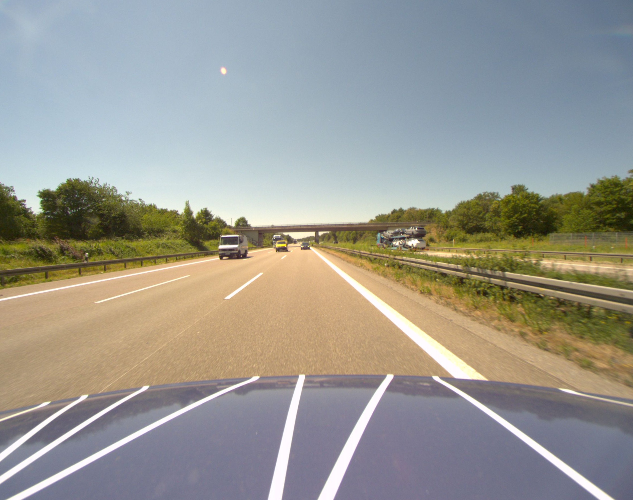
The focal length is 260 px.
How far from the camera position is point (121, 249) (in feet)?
76.0

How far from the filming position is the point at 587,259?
80.5 feet

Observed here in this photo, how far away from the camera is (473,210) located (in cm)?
6694

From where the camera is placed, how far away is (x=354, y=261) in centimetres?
1868

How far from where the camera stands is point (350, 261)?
62.4 ft

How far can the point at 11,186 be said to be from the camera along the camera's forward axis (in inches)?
1674

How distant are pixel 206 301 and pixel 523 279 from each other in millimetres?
7715

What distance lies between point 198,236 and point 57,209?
2432 centimetres

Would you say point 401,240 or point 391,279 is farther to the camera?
point 401,240

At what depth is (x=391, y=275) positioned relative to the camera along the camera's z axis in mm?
11119

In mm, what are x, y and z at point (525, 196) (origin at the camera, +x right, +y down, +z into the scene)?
(47932, -12329, 62636)

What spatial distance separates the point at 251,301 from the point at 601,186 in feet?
275

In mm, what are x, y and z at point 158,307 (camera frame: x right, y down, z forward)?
(-4370, 1580, 6946)

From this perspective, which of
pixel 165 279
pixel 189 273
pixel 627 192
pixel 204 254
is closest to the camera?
pixel 165 279

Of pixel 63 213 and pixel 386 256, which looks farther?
pixel 63 213

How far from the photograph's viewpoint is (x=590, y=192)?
6159 cm

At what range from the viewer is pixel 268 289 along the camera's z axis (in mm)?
9185

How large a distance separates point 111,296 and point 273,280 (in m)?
5.86

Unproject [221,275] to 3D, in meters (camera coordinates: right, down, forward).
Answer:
(-5.15, 1.36, 13.76)

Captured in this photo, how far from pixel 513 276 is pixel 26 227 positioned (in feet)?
233

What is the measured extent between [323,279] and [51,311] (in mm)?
8766

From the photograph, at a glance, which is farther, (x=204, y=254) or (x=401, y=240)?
(x=401, y=240)

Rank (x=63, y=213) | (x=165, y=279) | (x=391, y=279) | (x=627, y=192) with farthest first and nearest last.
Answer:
(x=627, y=192) → (x=63, y=213) → (x=165, y=279) → (x=391, y=279)
